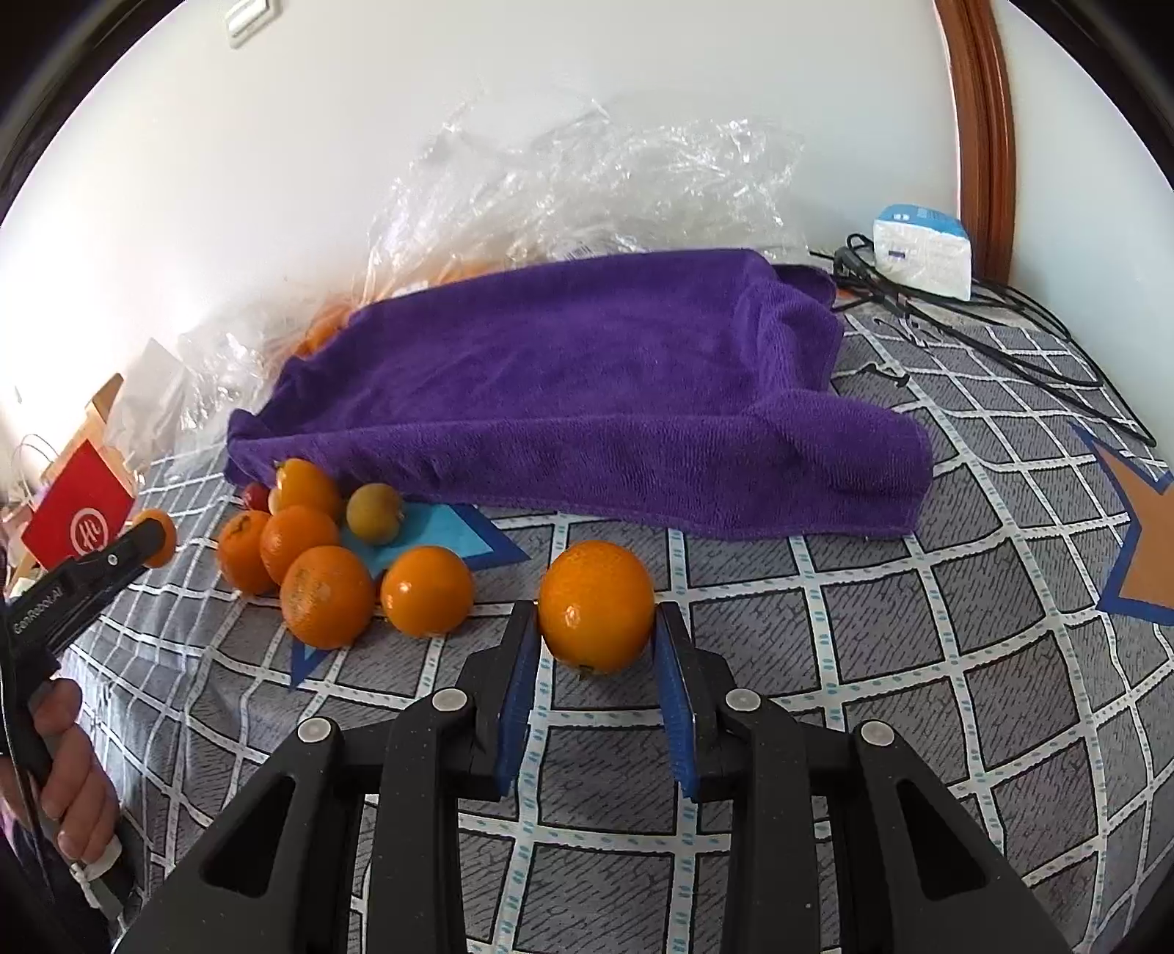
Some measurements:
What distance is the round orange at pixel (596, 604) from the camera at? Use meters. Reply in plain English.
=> The camera sees the round orange at pixel (596, 604) at a depth of 0.105 m.
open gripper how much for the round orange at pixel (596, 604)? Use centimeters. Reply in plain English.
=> The round orange at pixel (596, 604) measures 2.9 cm across.
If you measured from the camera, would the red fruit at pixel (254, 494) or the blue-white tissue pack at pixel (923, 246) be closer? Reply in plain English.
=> Comparing how far the red fruit at pixel (254, 494) and the blue-white tissue pack at pixel (923, 246) are from the camera, the nearer is the red fruit.
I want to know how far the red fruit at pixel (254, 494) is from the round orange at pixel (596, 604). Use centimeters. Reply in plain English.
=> The vector from the red fruit at pixel (254, 494) to the round orange at pixel (596, 604) has a length of 23.4 cm.
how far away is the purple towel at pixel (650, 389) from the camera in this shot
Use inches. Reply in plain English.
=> The z-distance from the camera to the purple towel at pixel (650, 389) is 8.6 in.
